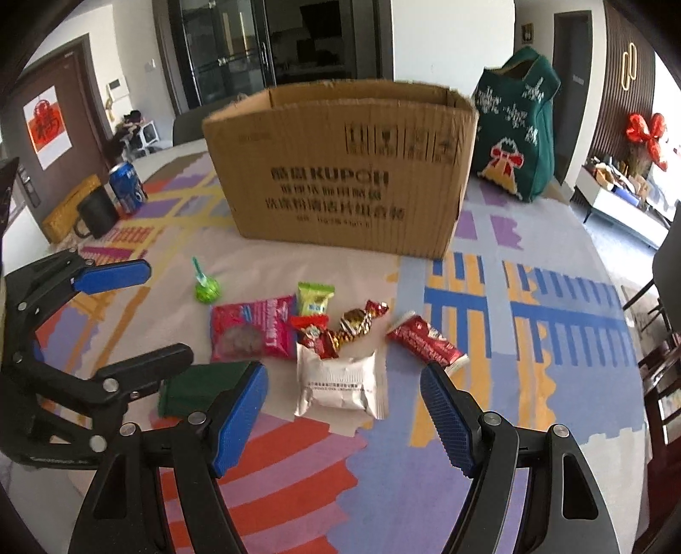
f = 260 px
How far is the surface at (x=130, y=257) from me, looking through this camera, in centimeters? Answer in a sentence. Looking through the camera, the surface at (x=130, y=257) is about 29.5 cm away.
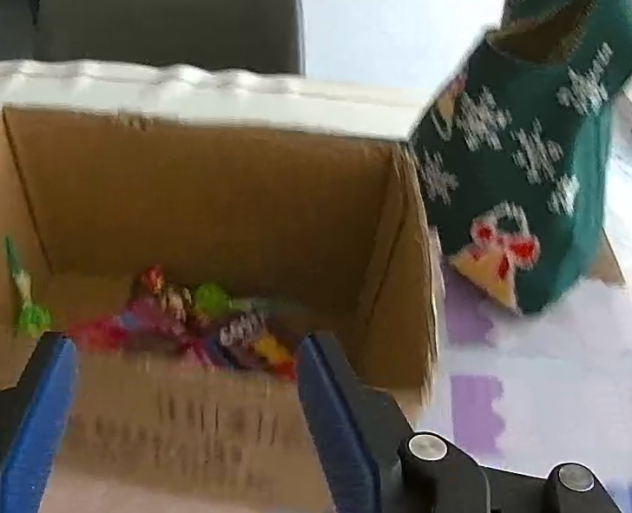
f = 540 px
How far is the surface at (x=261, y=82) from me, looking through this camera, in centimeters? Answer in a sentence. Looking through the camera, the surface at (x=261, y=82) is about 59.8 cm away.
